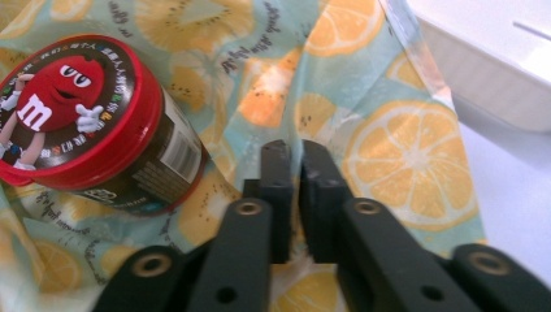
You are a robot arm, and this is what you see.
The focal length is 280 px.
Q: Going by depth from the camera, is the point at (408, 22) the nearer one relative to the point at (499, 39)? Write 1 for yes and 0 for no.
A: 1
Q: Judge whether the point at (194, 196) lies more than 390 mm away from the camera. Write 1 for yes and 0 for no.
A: 0
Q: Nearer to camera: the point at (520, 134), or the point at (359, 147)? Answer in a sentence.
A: When the point at (520, 134) and the point at (359, 147) are compared by distance to the camera, the closer is the point at (359, 147).
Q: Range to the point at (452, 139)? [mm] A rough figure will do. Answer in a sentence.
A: Relative to the camera, the point at (452, 139) sits at a depth of 113 mm.
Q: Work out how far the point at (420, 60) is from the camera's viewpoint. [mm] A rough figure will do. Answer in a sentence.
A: The range from the camera to the point at (420, 60) is 121 mm.
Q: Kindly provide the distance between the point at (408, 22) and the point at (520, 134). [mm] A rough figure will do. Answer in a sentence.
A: The direct distance between the point at (408, 22) and the point at (520, 134) works out to 100 mm.
